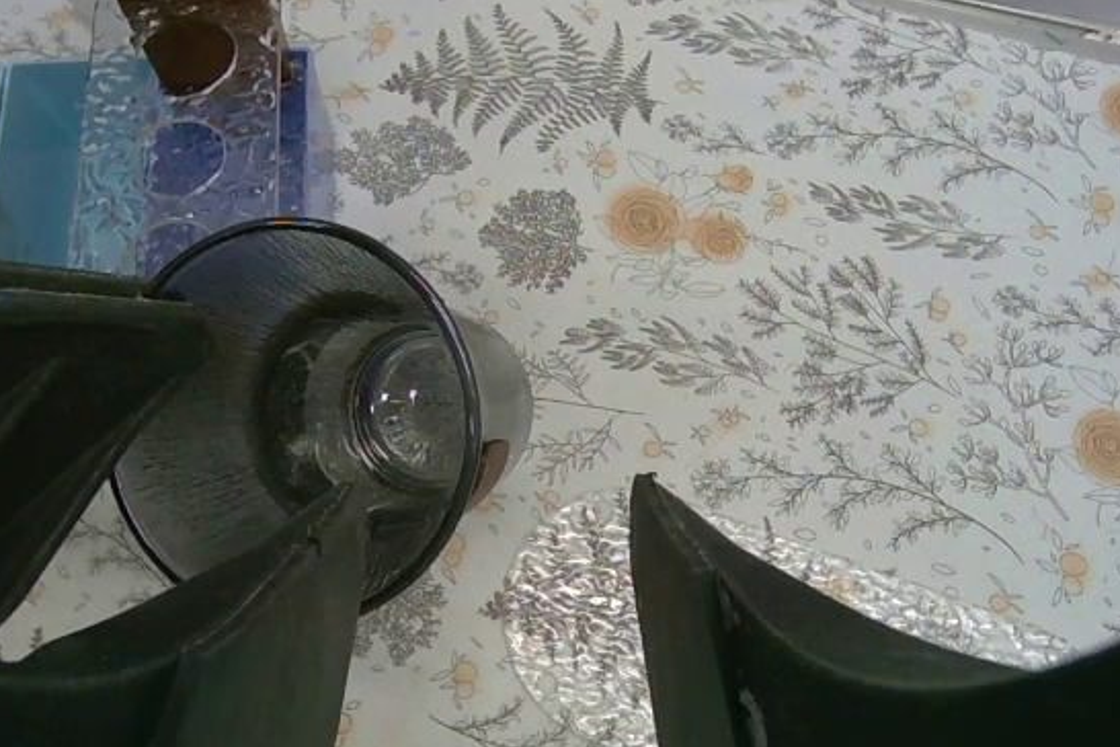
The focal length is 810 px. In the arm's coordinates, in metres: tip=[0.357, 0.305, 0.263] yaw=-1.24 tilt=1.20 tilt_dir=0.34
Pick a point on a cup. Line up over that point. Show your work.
Cup: at (343, 378)
Spot straight below the gripper: (520, 603)
Offset right in the picture ≈ -0.044 m
Offset up in the picture ≈ 0.046 m
Picture right, in the arm's axes = (cos(yaw), sin(yaw)) = (cos(-1.24), sin(-1.24)) = (0.325, -0.946)
Picture up, in the arm's axes = (-sin(yaw), cos(yaw)) = (0.946, 0.325)
Move = offset right × picture right + offset up × picture up = -0.044 × (0.325, -0.946) + 0.046 × (0.946, 0.325) = (0.029, 0.057) m
New position = tip + move = (0.357, 0.305) + (0.029, 0.057) = (0.386, 0.362) m
Length of the move = √(0.029² + 0.057²) = 0.064 m
Lined up to begin with (within 0.02 m)? 0.064 ≥ 0.02, so no
